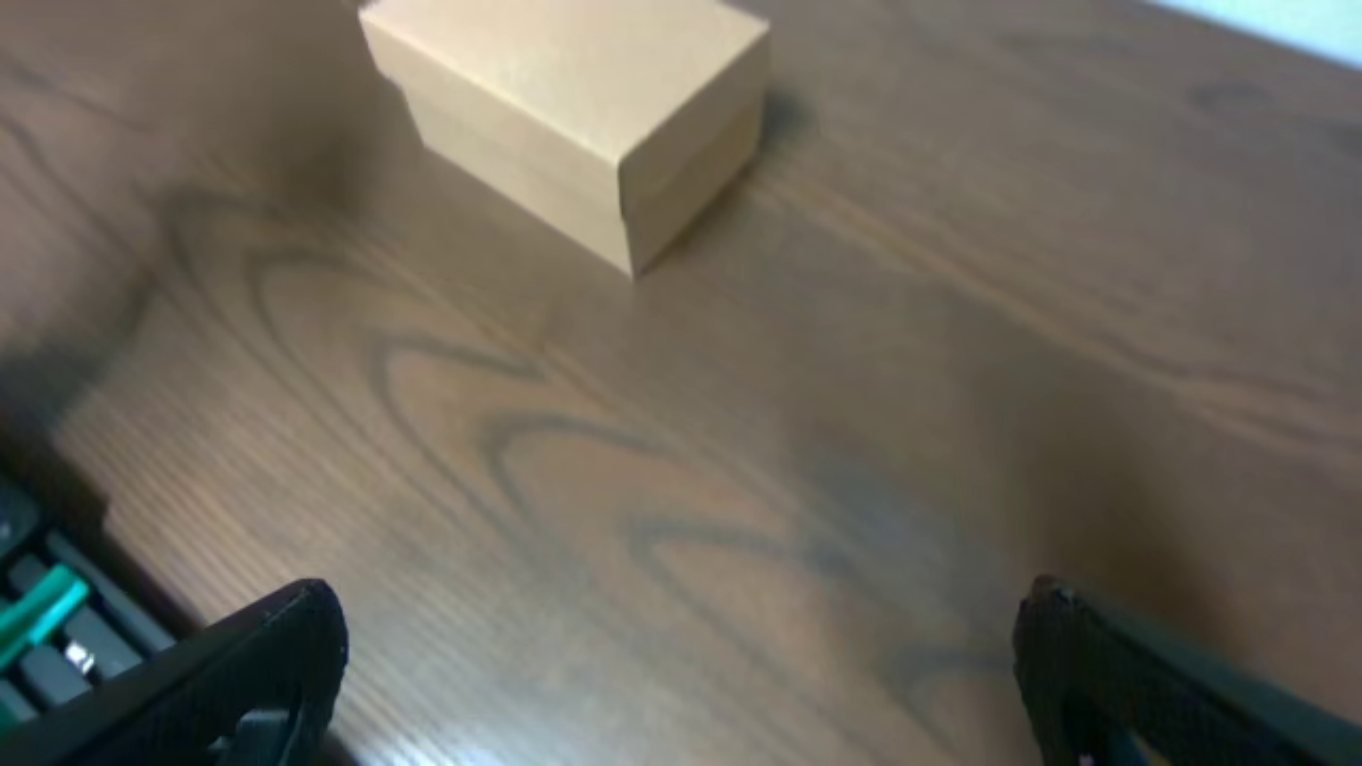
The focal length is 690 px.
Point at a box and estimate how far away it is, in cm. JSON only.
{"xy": [584, 98], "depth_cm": 35.2}
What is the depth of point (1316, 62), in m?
0.501
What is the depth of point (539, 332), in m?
0.409
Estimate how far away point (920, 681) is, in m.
0.318
